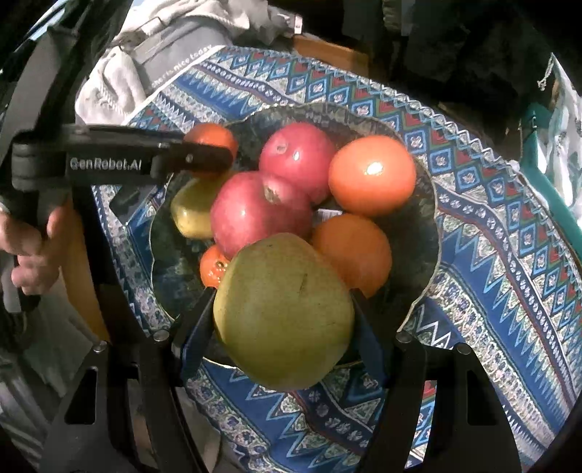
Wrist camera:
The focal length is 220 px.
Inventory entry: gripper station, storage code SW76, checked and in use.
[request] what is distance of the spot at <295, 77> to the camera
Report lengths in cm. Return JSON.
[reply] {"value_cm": 26.0}
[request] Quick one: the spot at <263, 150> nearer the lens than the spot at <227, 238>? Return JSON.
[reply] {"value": false}
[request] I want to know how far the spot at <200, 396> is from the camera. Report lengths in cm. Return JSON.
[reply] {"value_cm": 15.3}
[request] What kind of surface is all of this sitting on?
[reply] It's sitting on a patterned cloth, mostly blue and white with touches of red.
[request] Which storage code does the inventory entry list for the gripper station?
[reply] SW76
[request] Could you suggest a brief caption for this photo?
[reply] Gripper reaching into a fruit bowl
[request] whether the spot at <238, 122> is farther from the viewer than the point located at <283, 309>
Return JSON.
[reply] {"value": true}
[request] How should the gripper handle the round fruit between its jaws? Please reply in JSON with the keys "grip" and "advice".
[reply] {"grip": "gentle", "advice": "Hold it around its sides with light, even pressure and lift slowly so it isn't bruised."}
